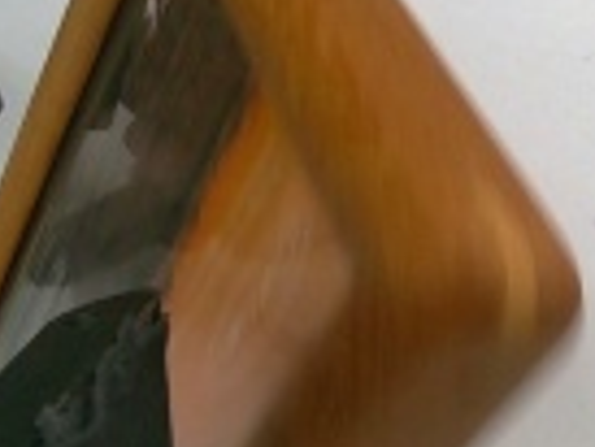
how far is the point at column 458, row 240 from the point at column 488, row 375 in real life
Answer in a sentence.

The direct distance between the point at column 488, row 375 and the point at column 458, row 240 works out to 1.4 centimetres.

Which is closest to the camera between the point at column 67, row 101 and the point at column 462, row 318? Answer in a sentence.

The nearer to the camera, of the point at column 67, row 101 and the point at column 462, row 318, is the point at column 462, row 318.

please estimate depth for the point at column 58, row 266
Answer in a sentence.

Seen from the camera, the point at column 58, row 266 lies at a depth of 19.6 centimetres.

